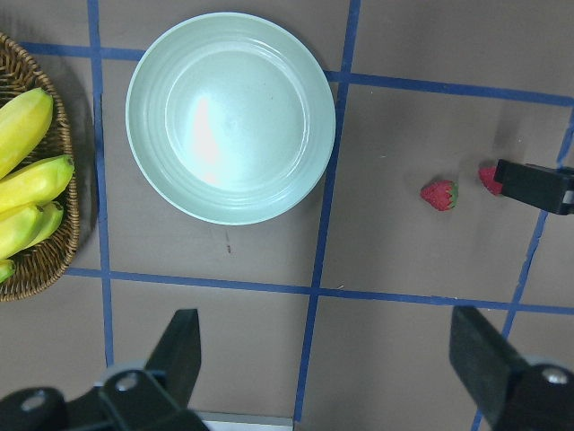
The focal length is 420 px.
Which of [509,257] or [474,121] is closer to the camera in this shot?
[474,121]

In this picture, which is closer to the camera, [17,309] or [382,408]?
[17,309]

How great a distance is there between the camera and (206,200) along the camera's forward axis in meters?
0.434

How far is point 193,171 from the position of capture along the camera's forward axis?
430 mm

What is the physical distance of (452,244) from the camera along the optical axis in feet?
1.544

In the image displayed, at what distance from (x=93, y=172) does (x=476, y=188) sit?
15.93 inches

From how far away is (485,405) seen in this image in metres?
0.117

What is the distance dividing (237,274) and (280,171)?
0.436 feet

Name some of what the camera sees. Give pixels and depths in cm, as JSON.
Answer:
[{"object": "plate", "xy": [230, 118], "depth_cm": 41.5}]

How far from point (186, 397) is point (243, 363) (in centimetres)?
41.8

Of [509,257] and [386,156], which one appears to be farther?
[509,257]

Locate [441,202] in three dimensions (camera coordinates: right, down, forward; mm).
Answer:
(149, -12, 425)

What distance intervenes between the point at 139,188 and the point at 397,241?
0.938 ft

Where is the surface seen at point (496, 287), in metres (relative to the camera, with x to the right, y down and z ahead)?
(0.237, 0.086, 0.490)

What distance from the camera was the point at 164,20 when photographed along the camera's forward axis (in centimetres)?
38.9

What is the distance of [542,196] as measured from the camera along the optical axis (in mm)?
333

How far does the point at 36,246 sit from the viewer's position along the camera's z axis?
0.447 meters

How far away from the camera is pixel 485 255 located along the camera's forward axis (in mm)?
476
